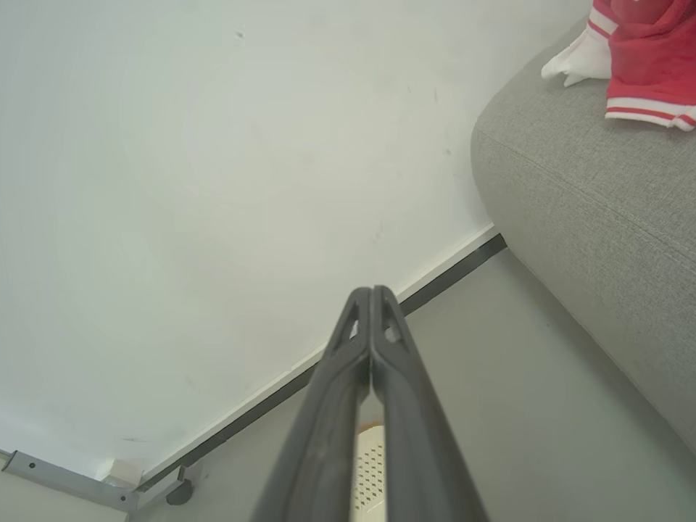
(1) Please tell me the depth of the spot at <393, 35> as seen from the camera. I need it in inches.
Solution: I'd say 20 in.
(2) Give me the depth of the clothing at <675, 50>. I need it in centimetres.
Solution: Approximately 21 cm.
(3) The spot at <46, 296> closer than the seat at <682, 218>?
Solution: No.
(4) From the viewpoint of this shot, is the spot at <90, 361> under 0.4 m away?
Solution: No.
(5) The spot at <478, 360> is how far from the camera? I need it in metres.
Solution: 0.58 m from the camera.
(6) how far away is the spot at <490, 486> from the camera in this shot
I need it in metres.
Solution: 0.44 m or so.
